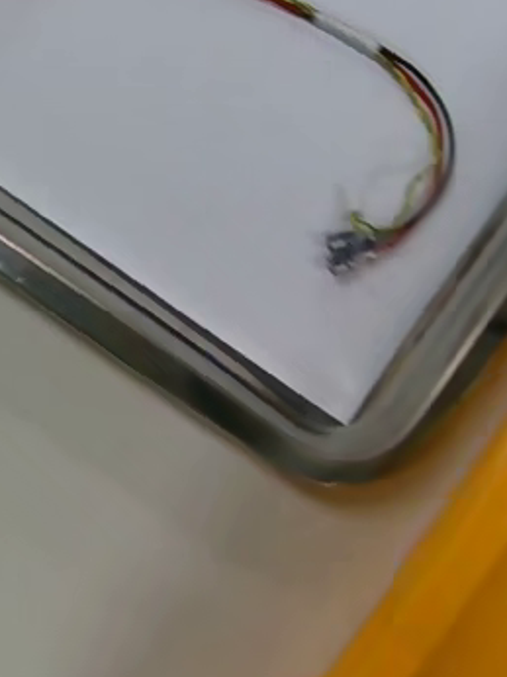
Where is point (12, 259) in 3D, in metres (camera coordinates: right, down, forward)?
(-0.084, -0.027, 0.278)

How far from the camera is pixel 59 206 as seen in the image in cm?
28.2

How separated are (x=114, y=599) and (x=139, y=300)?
10.9cm

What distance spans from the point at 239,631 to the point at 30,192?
174 mm

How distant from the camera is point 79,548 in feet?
0.901

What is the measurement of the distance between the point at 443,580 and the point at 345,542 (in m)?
0.068

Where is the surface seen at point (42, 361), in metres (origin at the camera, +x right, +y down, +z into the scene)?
(-0.075, 0.009, 0.277)

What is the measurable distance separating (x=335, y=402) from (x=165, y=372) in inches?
2.46

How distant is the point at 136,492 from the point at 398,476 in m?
0.096

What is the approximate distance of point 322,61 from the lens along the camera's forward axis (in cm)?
28.6

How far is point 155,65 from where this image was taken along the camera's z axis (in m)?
0.285

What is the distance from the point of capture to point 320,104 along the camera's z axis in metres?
0.286

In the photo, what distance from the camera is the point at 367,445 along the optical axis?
27.7 centimetres

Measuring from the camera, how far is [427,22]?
286 millimetres

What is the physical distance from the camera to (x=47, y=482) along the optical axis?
0.275m

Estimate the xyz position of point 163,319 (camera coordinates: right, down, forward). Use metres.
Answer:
(-0.032, -0.006, 0.282)

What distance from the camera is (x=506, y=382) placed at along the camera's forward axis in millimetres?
282

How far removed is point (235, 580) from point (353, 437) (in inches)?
2.66
